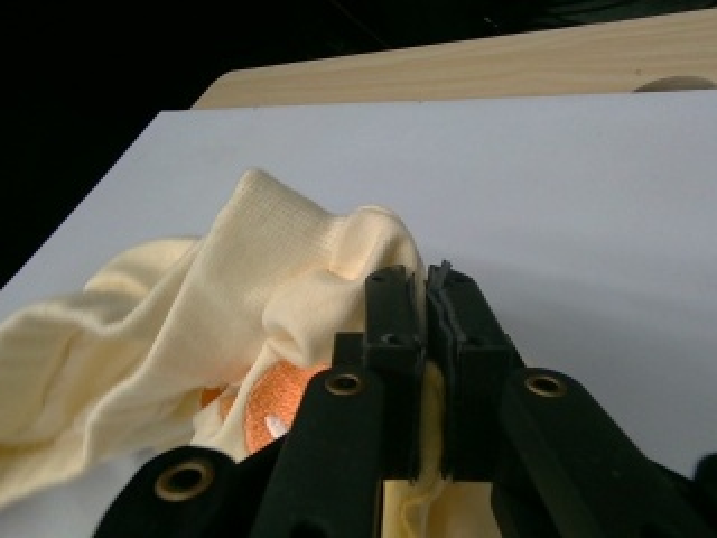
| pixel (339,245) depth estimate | 0.162 meters |
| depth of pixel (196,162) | 0.477 meters |
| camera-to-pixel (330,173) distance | 0.346 meters |
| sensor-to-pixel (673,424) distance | 0.158 meters |
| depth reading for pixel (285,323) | 0.157 meters |
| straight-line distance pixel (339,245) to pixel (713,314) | 0.135 meters |
